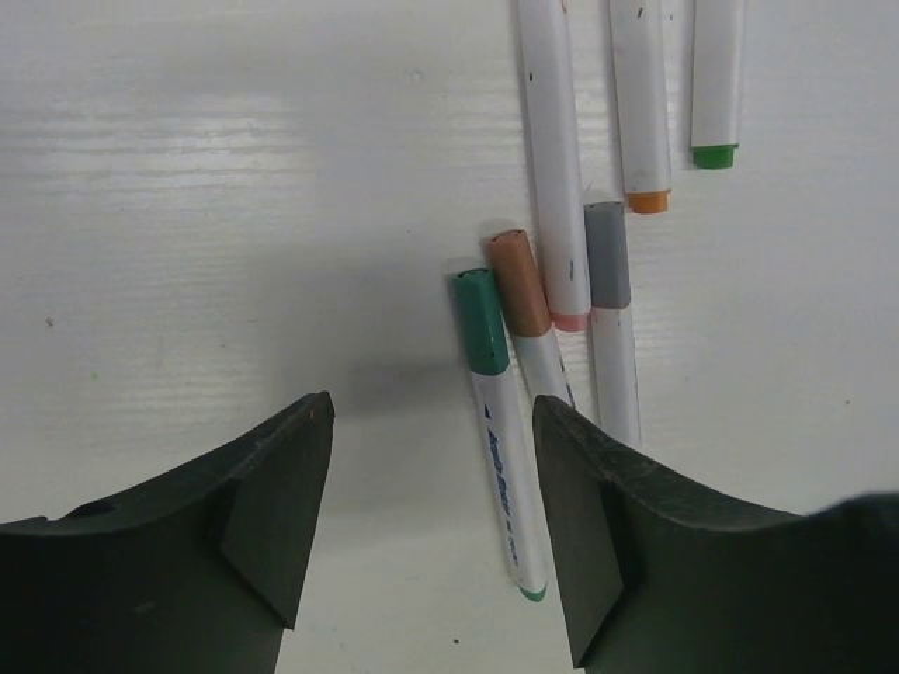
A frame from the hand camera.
Tell me the distance between the camera and the brown cap at (x=523, y=298). Round it.
approximately 16 cm
Measured only along the gripper's pointing direction, how far away from the fingertips is the green cap at (x=475, y=294)? Round it.
approximately 3 cm
Is the gripper's aim off the brown cap at (x=523, y=298) by no more than 1 cm? Write 1 for yes and 0 for no.
0
my fingertips and the grey cap at (x=607, y=238), less than 10 cm apart? Write 1 for yes and 0 for no.
1
